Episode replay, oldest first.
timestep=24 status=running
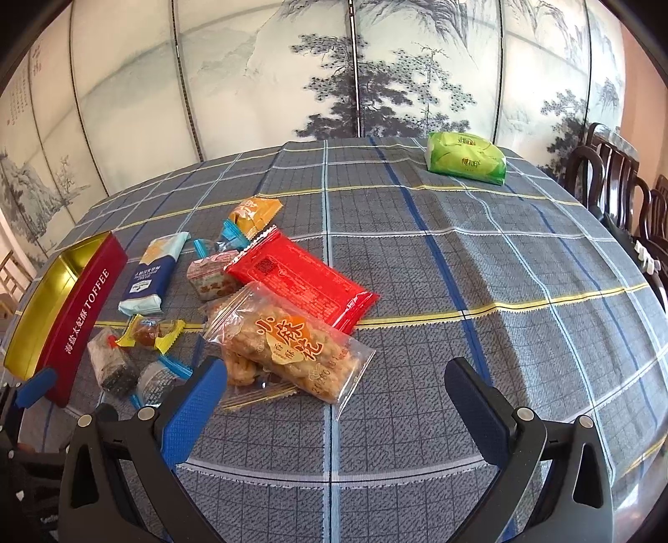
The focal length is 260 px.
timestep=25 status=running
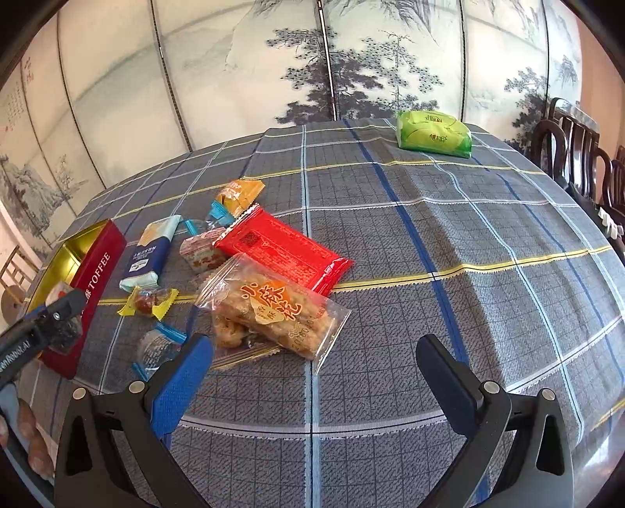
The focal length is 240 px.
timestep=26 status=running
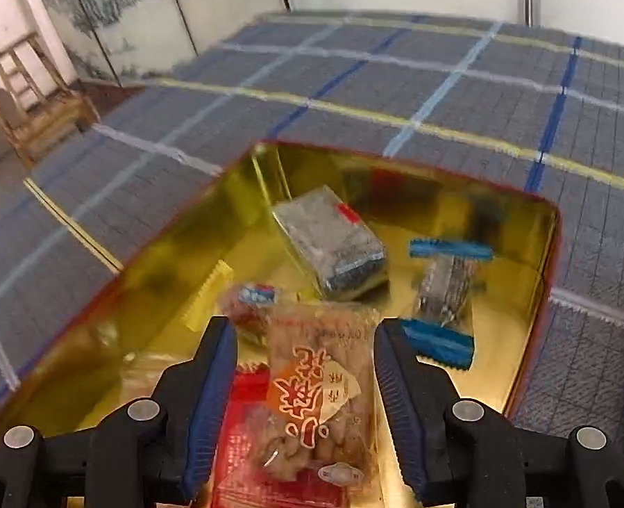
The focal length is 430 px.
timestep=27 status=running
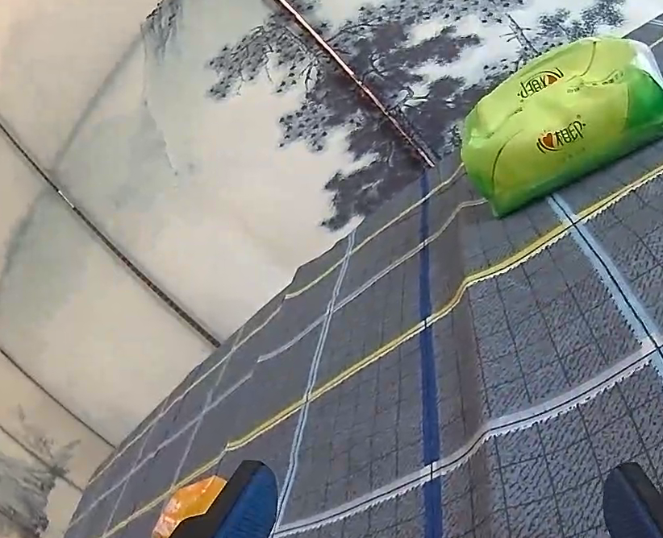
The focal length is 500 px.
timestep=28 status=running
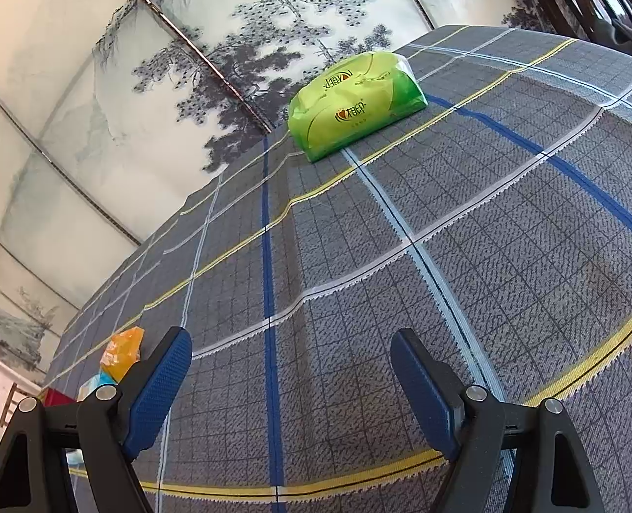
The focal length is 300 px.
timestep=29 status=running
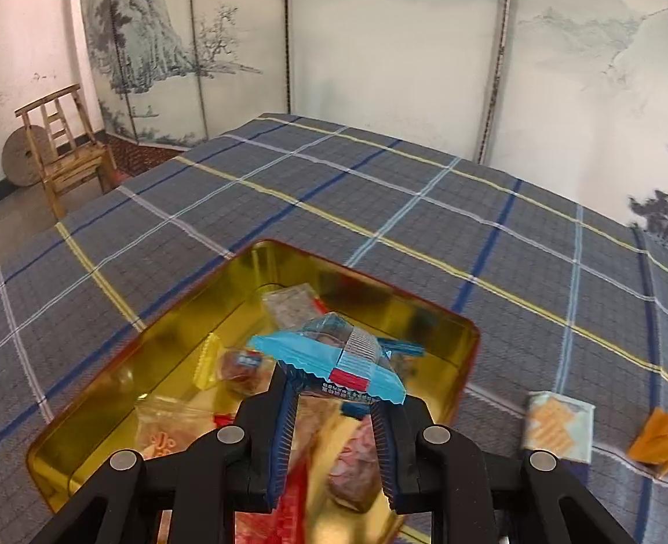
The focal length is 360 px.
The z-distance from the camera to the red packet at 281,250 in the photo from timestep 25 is 19.9 cm.
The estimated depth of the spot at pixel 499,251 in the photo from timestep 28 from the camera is 12.7 cm.
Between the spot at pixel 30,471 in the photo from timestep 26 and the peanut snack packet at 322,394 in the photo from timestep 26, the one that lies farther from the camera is the peanut snack packet at 322,394 in the photo from timestep 26.
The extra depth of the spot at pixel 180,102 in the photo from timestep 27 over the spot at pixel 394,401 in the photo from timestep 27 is 44.5 cm.
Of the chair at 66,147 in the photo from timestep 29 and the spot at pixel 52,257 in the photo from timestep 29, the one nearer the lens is the spot at pixel 52,257 in the photo from timestep 29.
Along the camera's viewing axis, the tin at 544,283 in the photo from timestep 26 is 15.0 cm out.
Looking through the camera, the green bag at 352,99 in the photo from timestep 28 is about 25.1 cm away.
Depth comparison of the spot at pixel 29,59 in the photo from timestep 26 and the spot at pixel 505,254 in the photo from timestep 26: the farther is the spot at pixel 29,59 in the photo from timestep 26.
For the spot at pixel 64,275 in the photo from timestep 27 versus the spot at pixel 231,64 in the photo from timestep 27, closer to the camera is the spot at pixel 231,64 in the photo from timestep 27.
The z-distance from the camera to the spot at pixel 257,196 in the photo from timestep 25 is 30.9 cm.
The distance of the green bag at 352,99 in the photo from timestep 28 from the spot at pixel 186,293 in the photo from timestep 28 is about 25.6 cm.
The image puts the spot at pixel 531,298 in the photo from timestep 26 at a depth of 19.3 cm.
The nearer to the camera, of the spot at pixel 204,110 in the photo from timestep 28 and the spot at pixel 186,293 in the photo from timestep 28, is the spot at pixel 186,293 in the photo from timestep 28.
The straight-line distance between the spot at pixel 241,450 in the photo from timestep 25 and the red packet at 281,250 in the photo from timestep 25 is 15.6 cm.
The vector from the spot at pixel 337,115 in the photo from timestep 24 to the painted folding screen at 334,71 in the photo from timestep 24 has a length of 13.8 cm.
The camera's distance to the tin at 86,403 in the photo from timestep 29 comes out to 16.3 cm.
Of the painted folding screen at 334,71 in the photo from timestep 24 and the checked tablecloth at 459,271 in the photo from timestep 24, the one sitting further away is the painted folding screen.
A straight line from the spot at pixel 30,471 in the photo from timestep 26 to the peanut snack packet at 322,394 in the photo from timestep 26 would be 11.8 cm long.
